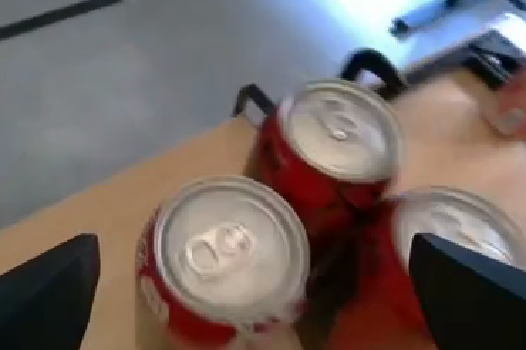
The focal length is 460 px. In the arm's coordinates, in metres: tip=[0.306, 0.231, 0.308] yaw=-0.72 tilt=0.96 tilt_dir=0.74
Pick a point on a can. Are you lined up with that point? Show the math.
Can: pixel (223, 258)
Going straight down, the gripper lands at: (210, 323)
Offset right in the image ≈ 0.003 m
Offset up in the image ≈ 0.020 m
Image right, in the arm's axes = (cos(yaw), sin(yaw)) = (cos(-0.72), sin(-0.72)) = (0.752, -0.659)
Image up, in the arm's axes = (-sin(yaw), cos(yaw)) = (0.659, 0.752)
Move = offset right × image right + offset up × image up = 0.003 × (0.752, -0.659) + 0.020 × (0.659, 0.752) = (0.015, 0.013) m
Target = tip + move = (0.306, 0.231) + (0.015, 0.013) = (0.321, 0.244) m
Distance to move = √(0.015² + 0.013²) = 0.01985 m
Lined up (within 0.02 m)? 0.01985 < 0.02, so yes
